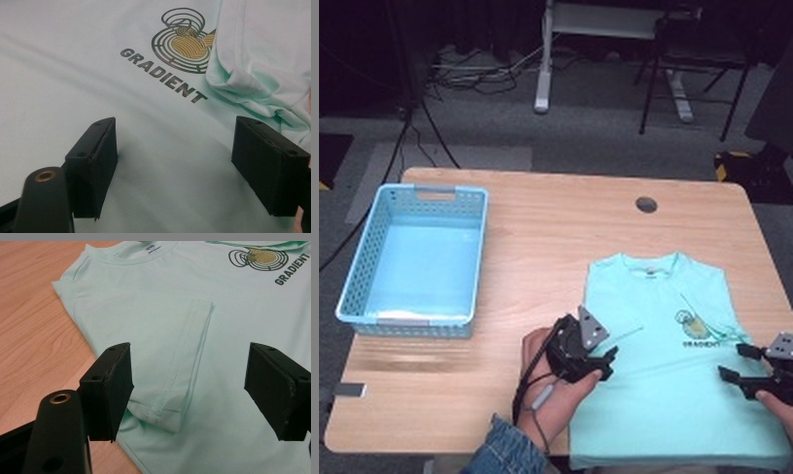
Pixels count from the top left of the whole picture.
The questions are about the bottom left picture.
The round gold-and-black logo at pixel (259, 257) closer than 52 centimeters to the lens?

Yes.

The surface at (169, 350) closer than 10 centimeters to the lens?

No.

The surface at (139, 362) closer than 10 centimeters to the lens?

No.

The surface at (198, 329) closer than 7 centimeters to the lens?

No.

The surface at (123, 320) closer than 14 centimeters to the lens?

No.

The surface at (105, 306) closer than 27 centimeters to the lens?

Yes.

